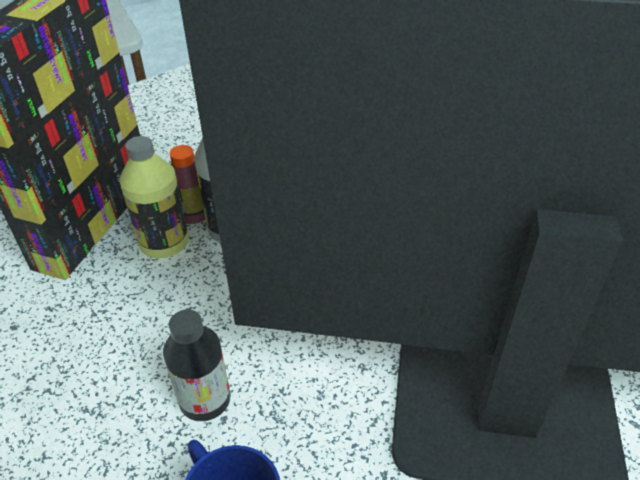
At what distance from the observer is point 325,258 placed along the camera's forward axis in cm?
53.9

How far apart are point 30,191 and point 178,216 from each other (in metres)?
0.172

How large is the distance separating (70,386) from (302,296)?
0.296m

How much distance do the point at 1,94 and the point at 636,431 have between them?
709 mm

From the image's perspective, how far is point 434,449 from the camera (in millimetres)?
625

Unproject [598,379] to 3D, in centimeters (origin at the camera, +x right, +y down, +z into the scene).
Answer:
(29.1, 14.6, 67.8)

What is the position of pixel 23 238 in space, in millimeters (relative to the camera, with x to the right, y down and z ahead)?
(-351, -2, 767)

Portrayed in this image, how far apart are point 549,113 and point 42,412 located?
567mm

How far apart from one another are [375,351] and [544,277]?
11.02 inches

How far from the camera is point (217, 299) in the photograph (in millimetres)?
776

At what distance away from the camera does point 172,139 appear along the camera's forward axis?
1009 millimetres

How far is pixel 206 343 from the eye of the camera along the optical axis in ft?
1.973

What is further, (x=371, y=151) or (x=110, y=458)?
(x=110, y=458)

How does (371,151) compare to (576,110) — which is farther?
(371,151)

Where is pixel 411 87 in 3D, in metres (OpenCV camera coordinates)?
(0.058, -0.097, 0.415)

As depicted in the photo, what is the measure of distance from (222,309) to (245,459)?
24.1cm

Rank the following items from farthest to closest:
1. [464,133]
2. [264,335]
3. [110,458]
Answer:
[264,335] → [110,458] → [464,133]

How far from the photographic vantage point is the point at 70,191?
2.525 ft

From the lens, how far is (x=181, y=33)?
8.938 feet

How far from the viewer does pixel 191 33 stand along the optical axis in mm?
412

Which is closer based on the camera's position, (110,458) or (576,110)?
(576,110)

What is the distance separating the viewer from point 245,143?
467mm

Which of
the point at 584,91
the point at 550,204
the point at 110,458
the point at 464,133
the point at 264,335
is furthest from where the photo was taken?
the point at 264,335
